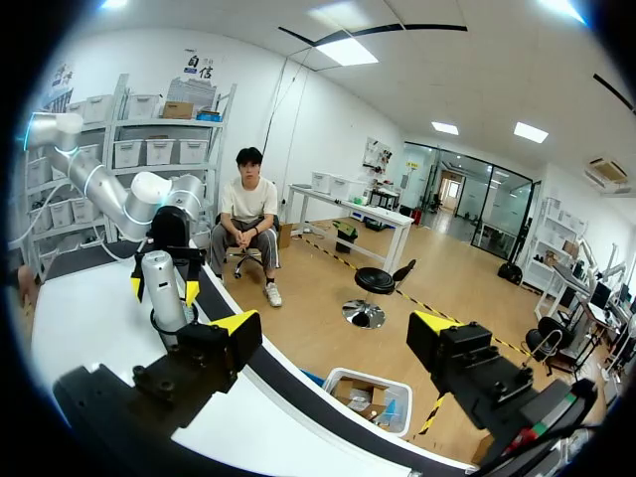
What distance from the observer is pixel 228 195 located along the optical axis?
1.50m

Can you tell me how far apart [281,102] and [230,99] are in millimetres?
1364

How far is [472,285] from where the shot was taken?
256.3 centimetres

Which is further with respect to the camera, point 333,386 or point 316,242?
point 316,242

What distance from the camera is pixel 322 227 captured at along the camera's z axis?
12.472ft

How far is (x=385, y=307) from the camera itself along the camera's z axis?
6.088ft

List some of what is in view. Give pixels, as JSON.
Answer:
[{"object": "probe", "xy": [162, 283]}]

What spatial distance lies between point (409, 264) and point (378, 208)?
1.02 metres

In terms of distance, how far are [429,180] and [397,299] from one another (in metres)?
4.73

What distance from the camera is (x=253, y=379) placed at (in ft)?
0.91

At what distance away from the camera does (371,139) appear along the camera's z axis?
444.7cm

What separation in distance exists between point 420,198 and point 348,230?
3994 mm

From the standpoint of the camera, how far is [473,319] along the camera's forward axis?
175.8cm

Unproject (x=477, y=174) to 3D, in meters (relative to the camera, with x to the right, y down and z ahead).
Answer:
(4.264, -1.879, 4.760)

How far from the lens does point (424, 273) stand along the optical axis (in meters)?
2.73

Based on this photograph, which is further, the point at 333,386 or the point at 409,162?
the point at 409,162

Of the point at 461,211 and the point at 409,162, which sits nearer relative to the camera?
the point at 461,211

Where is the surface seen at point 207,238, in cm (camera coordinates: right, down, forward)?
(-128.1, -0.3, 191.7)
